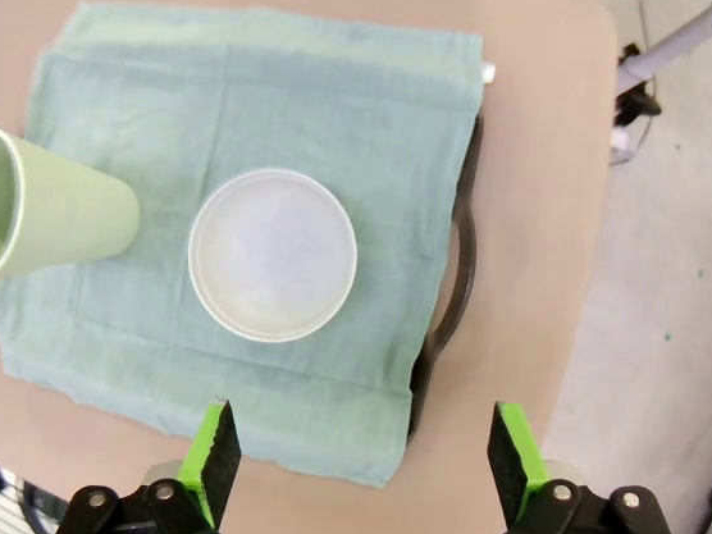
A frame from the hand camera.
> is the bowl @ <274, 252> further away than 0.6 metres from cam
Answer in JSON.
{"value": false}
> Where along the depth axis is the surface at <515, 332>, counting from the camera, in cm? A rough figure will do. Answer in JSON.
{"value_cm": 35}
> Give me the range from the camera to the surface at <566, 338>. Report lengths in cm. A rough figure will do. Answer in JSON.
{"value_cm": 35}
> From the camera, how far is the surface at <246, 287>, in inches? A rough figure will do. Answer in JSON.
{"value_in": 14}
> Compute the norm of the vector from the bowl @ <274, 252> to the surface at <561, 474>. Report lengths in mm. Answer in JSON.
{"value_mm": 277}
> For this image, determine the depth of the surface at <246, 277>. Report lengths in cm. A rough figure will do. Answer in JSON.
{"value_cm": 35}
